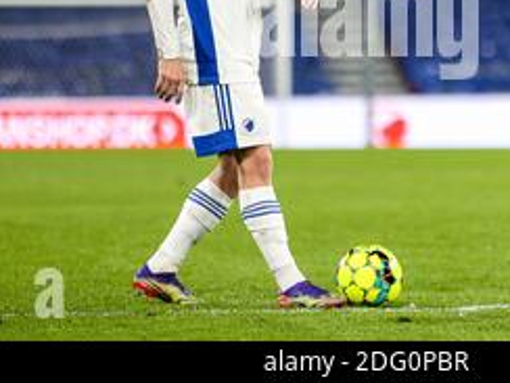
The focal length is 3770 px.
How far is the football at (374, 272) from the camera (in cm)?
1725.0
